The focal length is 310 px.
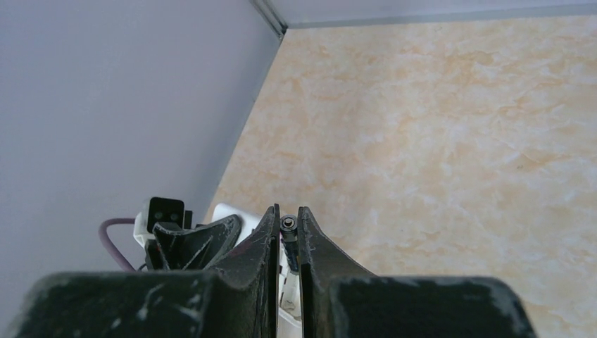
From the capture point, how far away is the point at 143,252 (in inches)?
25.26

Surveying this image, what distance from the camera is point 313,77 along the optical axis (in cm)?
68.3

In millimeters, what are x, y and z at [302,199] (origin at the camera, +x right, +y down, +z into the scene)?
(7, 55, 587)

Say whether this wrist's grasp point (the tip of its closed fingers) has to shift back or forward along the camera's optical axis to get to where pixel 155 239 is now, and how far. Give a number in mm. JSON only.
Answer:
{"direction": "forward", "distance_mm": 157}

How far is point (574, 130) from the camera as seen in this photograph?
420mm

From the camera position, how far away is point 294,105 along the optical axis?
0.680m

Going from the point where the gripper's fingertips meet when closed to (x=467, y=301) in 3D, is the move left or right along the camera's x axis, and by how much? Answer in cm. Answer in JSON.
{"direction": "right", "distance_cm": 2.2}

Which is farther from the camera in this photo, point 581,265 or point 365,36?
point 365,36

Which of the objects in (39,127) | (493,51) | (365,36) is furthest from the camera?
(365,36)

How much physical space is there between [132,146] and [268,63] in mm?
412

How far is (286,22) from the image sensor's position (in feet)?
2.597

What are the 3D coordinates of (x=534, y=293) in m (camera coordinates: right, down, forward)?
(0.299, 0.156, 0.381)

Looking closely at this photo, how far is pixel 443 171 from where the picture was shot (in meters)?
0.484

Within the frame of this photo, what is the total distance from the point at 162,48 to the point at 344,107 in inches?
14.72

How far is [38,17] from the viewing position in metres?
0.433

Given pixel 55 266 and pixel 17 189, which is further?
pixel 55 266

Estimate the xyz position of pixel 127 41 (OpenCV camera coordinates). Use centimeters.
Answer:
(-30.3, -22.8, 53.2)

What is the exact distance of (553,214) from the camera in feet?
1.311

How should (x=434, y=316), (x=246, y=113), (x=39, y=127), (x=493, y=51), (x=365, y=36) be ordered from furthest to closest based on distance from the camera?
(x=246, y=113) > (x=365, y=36) > (x=493, y=51) > (x=39, y=127) > (x=434, y=316)

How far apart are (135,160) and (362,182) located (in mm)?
435

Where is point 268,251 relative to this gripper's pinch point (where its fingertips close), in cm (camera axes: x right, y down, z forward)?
(-0.5, 0.4, -5.7)

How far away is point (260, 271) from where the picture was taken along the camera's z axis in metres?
0.075

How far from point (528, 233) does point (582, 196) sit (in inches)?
3.14

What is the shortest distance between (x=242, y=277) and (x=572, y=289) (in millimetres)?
471

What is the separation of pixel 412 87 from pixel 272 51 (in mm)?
423

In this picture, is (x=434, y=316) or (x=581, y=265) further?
(x=581, y=265)

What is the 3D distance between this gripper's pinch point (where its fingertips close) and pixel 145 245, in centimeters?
22.1
